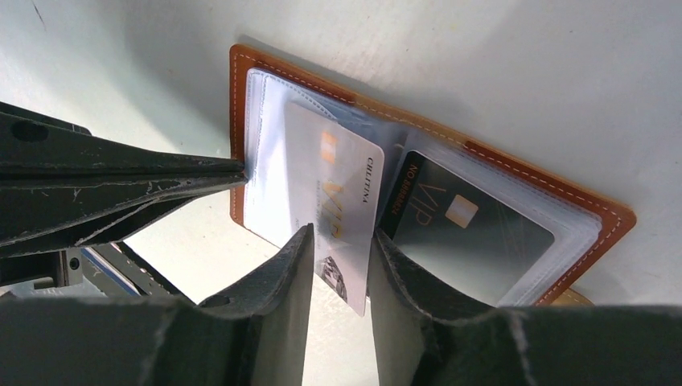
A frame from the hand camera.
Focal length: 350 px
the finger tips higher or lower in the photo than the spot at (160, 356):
Higher
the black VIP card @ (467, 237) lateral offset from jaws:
Right 1.8 inches
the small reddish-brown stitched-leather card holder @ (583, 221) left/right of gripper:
Right
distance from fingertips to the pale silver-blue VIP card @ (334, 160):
1.3 inches
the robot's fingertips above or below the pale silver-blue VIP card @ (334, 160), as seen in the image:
Below
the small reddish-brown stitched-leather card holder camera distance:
4.2 inches
